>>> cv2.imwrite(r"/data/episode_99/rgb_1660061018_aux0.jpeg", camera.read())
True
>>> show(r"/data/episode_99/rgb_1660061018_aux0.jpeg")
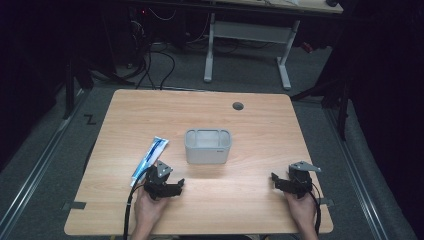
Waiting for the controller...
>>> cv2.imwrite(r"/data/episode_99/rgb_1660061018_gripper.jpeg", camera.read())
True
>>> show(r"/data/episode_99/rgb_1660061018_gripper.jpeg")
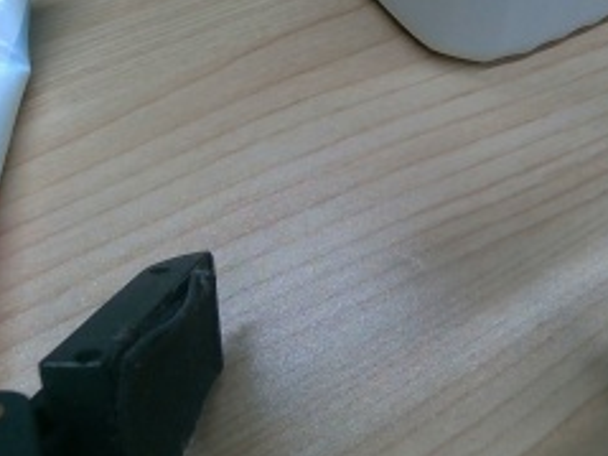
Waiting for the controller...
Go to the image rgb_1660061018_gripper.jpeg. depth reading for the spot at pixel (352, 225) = 11.7 cm
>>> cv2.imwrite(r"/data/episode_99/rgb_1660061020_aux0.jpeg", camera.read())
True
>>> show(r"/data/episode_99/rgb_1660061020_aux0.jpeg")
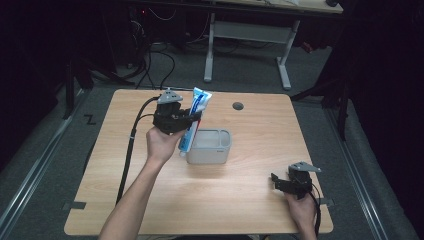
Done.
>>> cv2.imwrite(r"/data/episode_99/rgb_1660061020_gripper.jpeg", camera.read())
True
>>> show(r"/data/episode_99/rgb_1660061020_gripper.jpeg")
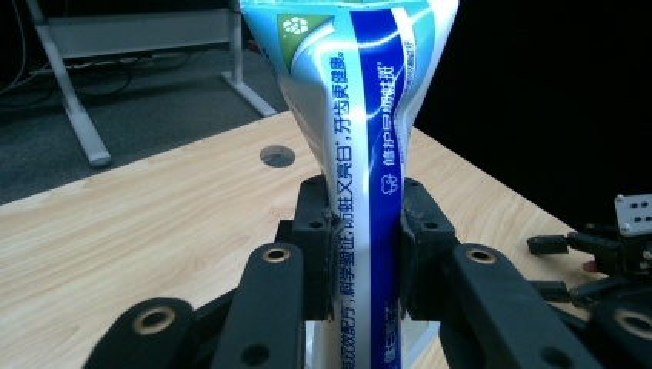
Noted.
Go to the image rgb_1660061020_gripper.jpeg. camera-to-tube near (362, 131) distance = 7.8 cm
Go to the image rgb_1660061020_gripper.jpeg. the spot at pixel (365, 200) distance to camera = 8.1 cm
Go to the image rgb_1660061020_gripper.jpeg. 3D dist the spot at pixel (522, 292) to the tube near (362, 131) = 4.6 cm
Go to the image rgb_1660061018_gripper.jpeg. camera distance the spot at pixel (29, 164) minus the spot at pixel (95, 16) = -2.6 cm
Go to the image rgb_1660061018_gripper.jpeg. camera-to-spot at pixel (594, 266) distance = 10.6 cm
